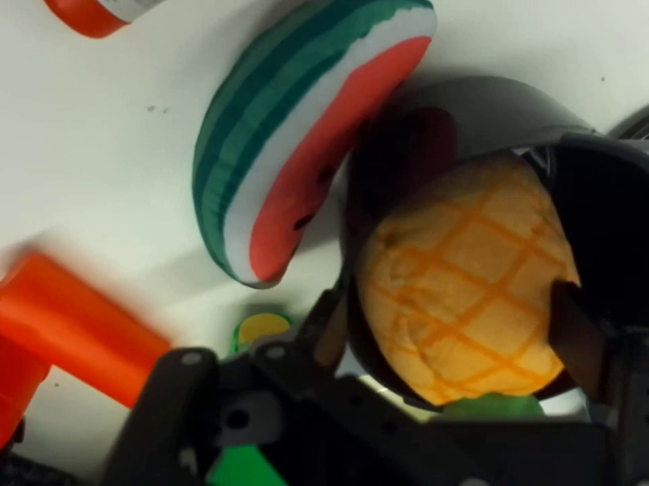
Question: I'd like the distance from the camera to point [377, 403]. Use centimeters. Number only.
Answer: 9.1

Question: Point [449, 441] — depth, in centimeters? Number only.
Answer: 7.8

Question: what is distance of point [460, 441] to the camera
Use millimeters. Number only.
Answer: 85

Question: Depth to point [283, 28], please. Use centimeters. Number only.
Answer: 16.3

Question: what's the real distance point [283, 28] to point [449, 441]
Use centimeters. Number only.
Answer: 13.6

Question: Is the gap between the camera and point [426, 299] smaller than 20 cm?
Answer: Yes.

